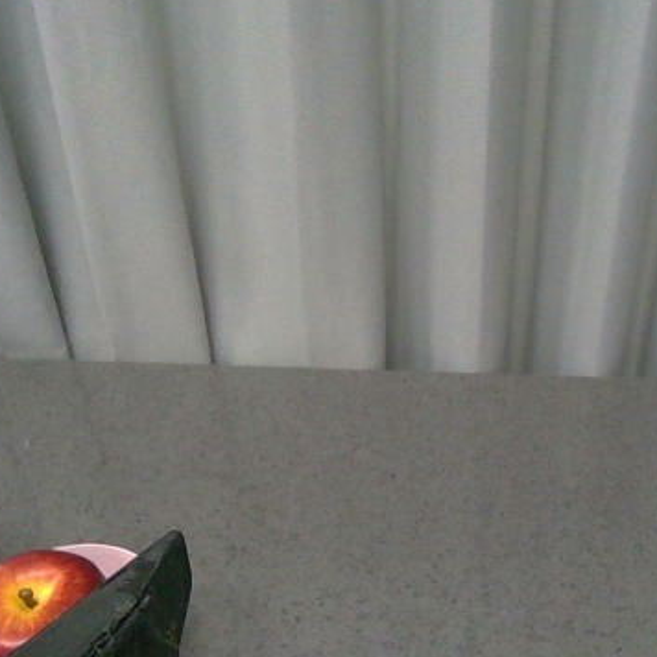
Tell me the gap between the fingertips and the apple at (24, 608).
33.5 centimeters
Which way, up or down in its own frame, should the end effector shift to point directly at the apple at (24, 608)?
down
